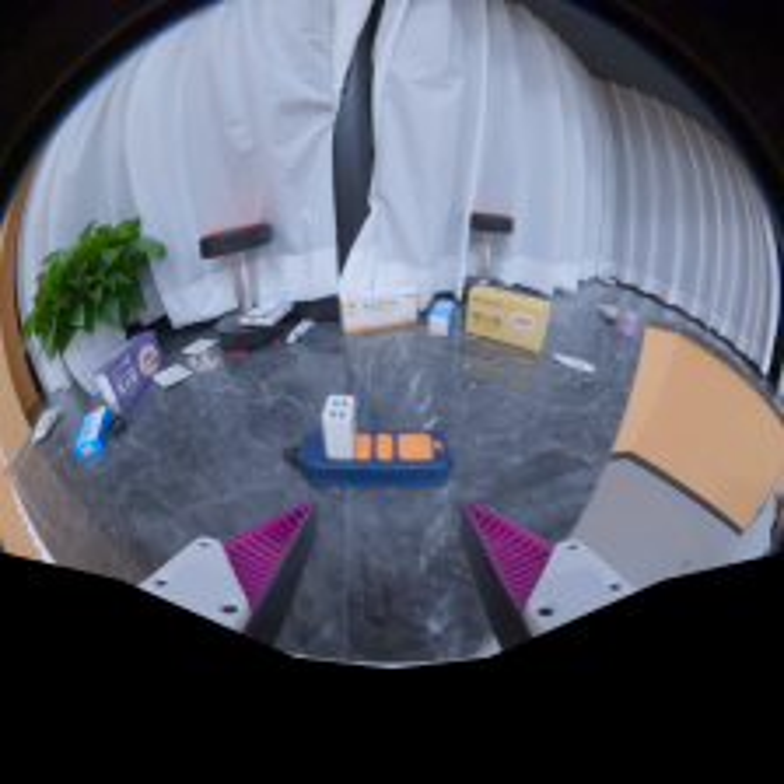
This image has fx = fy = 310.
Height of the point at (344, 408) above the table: 8.3 cm
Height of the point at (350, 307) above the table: 5.7 cm
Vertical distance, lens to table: 27.2 cm
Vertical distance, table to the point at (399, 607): 0.0 cm
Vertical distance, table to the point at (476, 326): 2.3 cm
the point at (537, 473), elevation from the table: 0.0 cm
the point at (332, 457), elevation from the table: 3.1 cm
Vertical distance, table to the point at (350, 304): 6.4 cm
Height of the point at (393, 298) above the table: 6.6 cm
